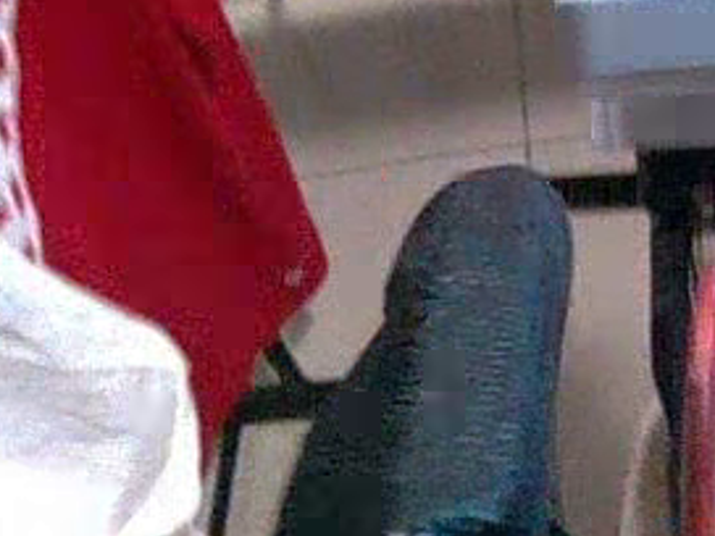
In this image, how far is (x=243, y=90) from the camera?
2.471 feet

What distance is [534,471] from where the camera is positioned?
0.212 ft

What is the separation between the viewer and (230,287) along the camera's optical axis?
0.85 m

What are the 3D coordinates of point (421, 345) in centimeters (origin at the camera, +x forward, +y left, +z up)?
(7.3, -0.4, -0.5)

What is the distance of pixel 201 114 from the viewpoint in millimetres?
731

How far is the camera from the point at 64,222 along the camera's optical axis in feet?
2.32

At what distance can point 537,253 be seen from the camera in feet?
0.27

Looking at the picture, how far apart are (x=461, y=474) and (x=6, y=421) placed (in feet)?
1.43

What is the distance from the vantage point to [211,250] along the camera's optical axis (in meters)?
0.81

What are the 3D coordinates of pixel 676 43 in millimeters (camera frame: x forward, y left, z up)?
(196, -61, 43)

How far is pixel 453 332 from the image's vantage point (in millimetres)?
73

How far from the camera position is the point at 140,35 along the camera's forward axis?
0.68 metres

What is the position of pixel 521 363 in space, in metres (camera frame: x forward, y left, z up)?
(0.070, -0.011, -0.006)
